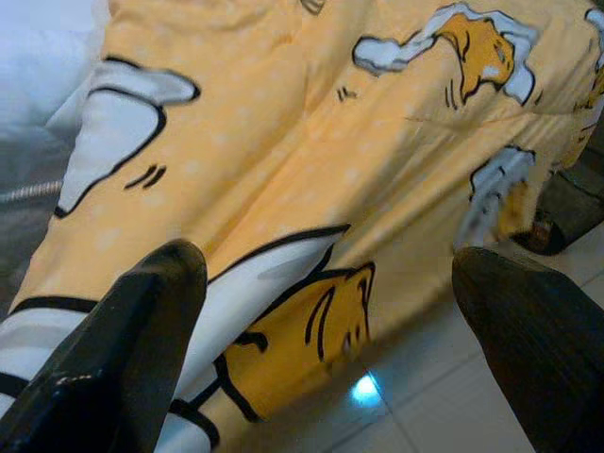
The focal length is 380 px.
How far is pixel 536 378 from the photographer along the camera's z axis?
0.07 metres

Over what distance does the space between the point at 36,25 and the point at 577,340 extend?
41.9 cm

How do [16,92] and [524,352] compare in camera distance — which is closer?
[524,352]

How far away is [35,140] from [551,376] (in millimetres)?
363

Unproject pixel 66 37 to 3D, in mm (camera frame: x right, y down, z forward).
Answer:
(-199, -157, 327)

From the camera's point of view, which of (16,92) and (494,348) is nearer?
(494,348)

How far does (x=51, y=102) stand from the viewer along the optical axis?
308mm

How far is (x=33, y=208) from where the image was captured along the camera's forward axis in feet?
1.10

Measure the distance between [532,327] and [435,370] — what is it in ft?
2.86

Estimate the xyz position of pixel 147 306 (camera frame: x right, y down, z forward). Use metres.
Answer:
(-0.027, 0.015, 0.069)

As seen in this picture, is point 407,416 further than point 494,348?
Yes

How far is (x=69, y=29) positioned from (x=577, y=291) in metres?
0.40

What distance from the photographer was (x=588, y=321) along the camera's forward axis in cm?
6.4

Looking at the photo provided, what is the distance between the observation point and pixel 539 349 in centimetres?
6.9

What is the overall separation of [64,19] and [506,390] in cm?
41.8

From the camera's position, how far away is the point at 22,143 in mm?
303

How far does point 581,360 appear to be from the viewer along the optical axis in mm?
61

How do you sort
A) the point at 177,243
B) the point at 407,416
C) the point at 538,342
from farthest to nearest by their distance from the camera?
the point at 407,416 > the point at 177,243 > the point at 538,342

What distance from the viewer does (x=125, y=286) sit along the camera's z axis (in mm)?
73

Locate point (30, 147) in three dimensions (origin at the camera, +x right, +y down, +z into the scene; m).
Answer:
(-0.216, -0.059, 0.308)

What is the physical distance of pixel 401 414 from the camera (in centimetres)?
78.1

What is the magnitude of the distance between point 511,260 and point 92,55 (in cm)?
36.4

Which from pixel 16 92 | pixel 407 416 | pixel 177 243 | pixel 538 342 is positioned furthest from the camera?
pixel 407 416
